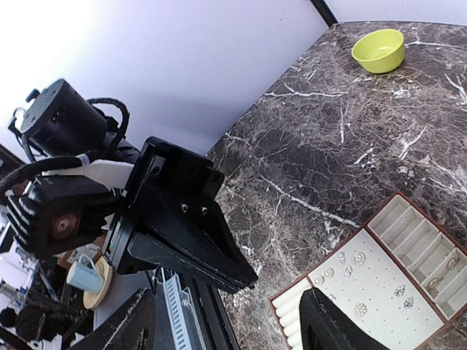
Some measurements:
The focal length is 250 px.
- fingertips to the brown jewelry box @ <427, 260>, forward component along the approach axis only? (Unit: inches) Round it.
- 3 in
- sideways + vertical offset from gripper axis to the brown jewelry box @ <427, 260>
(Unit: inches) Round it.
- 8 in right, 3 in down
